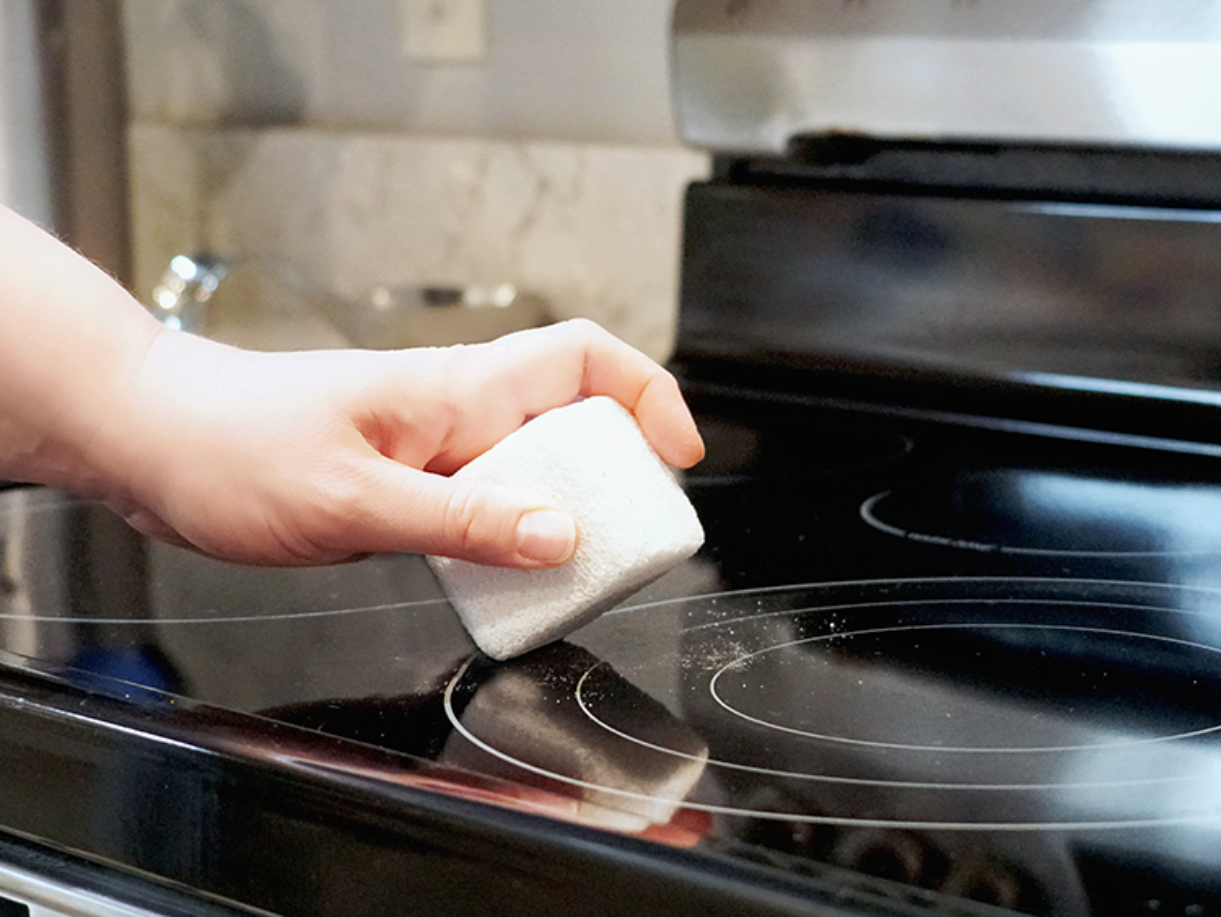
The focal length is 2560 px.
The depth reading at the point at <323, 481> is 75.0cm.
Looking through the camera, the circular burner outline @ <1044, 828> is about 62.7cm away.
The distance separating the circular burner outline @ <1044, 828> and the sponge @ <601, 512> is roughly 18.3cm.
